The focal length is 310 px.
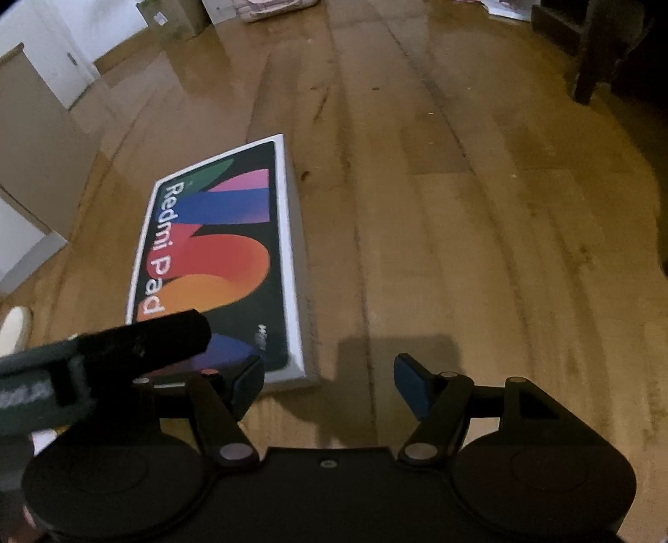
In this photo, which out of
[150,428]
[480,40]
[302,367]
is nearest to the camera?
[150,428]

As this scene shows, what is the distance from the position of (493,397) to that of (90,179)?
0.786 metres

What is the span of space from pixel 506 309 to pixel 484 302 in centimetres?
2.2

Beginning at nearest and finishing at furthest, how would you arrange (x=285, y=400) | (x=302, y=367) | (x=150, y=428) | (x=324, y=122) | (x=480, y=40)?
1. (x=150, y=428)
2. (x=302, y=367)
3. (x=285, y=400)
4. (x=324, y=122)
5. (x=480, y=40)

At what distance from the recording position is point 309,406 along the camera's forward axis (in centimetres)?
24.7

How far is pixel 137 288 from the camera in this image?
0.820 ft

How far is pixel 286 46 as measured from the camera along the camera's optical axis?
1.976ft

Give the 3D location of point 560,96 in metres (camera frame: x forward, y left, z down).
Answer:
(0.385, -0.399, -0.319)

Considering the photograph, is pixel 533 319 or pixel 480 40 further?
pixel 480 40

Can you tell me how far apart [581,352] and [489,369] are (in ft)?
0.328

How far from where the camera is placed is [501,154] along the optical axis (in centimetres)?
33.7

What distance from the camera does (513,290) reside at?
10.18 inches

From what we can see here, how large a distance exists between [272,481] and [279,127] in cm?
46.6

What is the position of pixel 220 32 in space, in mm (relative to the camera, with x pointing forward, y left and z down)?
(814, 389, -848)

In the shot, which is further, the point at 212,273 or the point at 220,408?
the point at 212,273

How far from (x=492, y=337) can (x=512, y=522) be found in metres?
0.239

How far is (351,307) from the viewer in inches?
11.10

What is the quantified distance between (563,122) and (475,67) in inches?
7.58

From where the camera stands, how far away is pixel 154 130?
0.541m

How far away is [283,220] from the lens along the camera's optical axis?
0.252m

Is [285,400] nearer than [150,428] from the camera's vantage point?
No

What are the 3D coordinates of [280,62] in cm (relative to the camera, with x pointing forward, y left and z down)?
(55.9, 11.1, -44.8)

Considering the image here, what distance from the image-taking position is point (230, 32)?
2.543 ft
